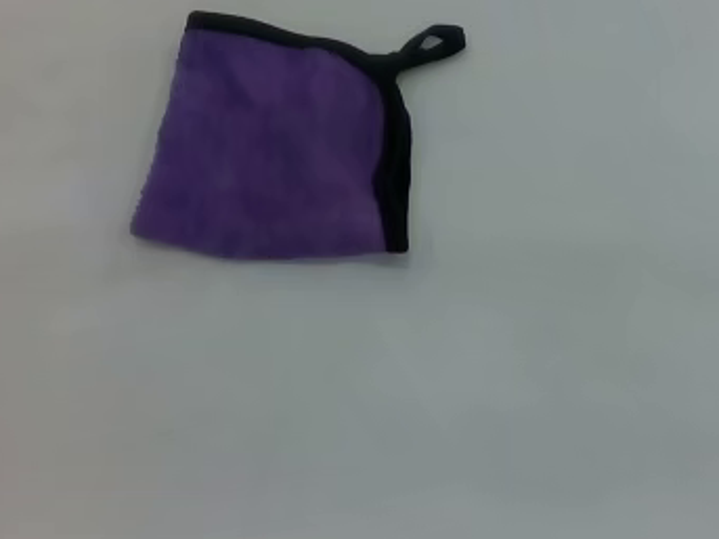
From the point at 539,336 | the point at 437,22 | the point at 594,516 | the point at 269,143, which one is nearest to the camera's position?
the point at 594,516

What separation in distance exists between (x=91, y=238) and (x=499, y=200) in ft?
0.58

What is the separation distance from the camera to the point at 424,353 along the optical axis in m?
0.53

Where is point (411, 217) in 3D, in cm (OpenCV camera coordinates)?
(2.3, -2.3, 56.1)

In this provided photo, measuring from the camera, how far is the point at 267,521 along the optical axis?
0.49 metres

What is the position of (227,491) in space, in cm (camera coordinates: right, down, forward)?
(-5.1, 8.6, 49.9)

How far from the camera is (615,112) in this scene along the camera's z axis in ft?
1.93

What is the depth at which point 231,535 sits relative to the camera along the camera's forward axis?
490 millimetres

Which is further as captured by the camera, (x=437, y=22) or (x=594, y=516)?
(x=437, y=22)

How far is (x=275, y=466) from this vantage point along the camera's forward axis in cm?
50.4

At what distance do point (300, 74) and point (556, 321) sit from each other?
6.48 inches

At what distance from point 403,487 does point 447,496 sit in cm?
1.8

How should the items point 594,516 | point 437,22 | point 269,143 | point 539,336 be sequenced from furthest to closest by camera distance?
point 437,22
point 269,143
point 539,336
point 594,516

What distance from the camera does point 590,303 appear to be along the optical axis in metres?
0.54

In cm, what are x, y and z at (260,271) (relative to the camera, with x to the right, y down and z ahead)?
(-4.2, 0.1, 55.1)

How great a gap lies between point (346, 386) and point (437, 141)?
0.426 feet

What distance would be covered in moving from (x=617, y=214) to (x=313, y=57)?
6.17 inches

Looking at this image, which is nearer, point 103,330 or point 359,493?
point 359,493

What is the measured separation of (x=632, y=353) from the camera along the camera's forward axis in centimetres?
52.2

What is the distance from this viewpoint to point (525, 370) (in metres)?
0.52

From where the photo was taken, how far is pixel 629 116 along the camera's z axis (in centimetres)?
58.5

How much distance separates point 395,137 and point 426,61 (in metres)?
0.05

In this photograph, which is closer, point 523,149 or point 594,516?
point 594,516
